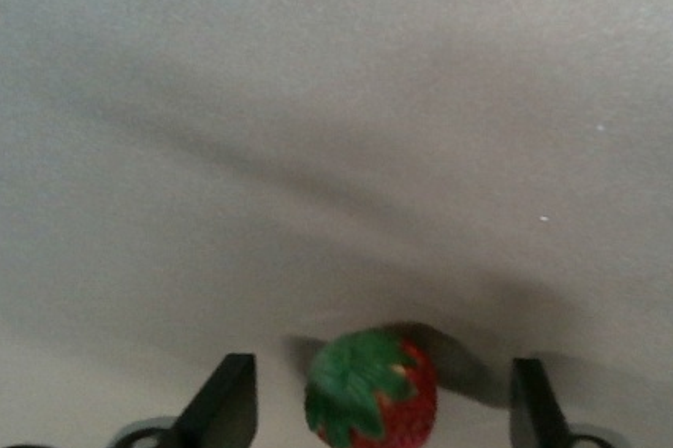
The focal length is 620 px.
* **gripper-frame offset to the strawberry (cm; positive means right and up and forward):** [+0, +2, -2]
